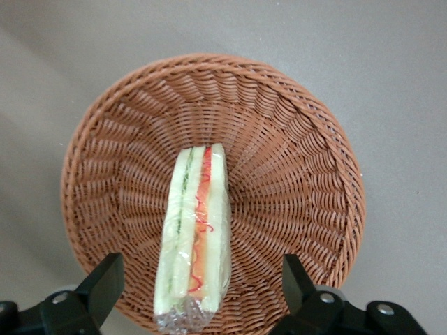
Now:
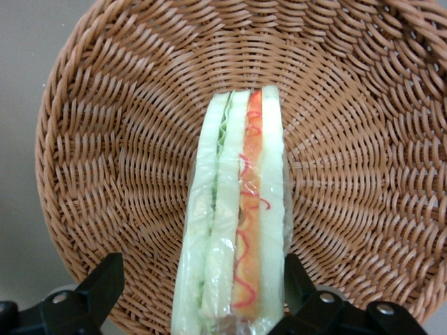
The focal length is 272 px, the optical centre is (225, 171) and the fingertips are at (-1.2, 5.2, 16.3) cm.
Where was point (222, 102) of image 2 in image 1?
[186, 156]
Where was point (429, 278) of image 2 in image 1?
[333, 268]
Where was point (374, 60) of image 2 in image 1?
[287, 121]
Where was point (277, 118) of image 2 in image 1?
[221, 168]
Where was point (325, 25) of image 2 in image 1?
[252, 100]
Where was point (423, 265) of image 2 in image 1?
[330, 259]
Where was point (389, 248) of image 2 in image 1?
[313, 248]
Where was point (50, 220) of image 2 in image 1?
[73, 243]
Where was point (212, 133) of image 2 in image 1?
[179, 180]
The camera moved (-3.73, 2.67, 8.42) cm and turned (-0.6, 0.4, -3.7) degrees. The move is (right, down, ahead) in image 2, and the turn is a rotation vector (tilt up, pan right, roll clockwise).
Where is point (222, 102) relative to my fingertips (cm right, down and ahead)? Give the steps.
Match in image 1: (186, 156)
Lens distortion: small
Corrected for the turn = (186, 156) rotated by (0.6, -0.4, 3.7) degrees = (185, 151)
Shift in y = 151 - 102 = 49 px
Pixels from centre = 151 - 171 = -20 px
Depth = (focal length × move down - pixels from centre × move ahead) / shift = (272 × 2.67 - (-20) × 8.42) / 49 = (726.24 - (-168.4)) / 49 = 894.64 / 49 = 18.3 cm
Right of the camera = (x - centre x) × depth / focal length = (222 - 225) × 18.3 / 272 = -0.2 cm
Down from the camera = (y - centre y) × depth / focal length = (102 - 171) × 18.3 / 272 = -4.6 cm
From the fingertips = (right, down, depth) - fingertips = (-0.2, -4.6, 18.3) - (-1.2, 5.2, 16.3) = (1.0, -9.8, 2.0) cm
Would the fingertips close on that exact spot? no
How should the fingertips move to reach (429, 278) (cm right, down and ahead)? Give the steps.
Match in image 1: (333, 268)
Lens distortion: small
Corrected for the turn = (333, 268) rotated by (0.6, -0.4, 3.7) degrees = (324, 271)
Shift in x = 324 - 429 = -105 px
Pixels from centre = 324 - 225 = 99 px
Depth = (focal length × move right - pixels from centre × move ahead) / shift = (272 × (-3.73) - 99 × 8.42) / (-105) = (-1014.56 - 833.58) / (-105) = -1848.14 / (-105) = 17.6 cm
Right of the camera ≈ 13.4 cm
Down from the camera ≈ 7.0 cm
From the fingertips = (right, down, depth) - fingertips = (13.4, 7.0, 17.6) - (-1.2, 5.2, 16.3) = (14.6, 1.8, 1.3) cm
Would the fingertips close on that exact spot? no
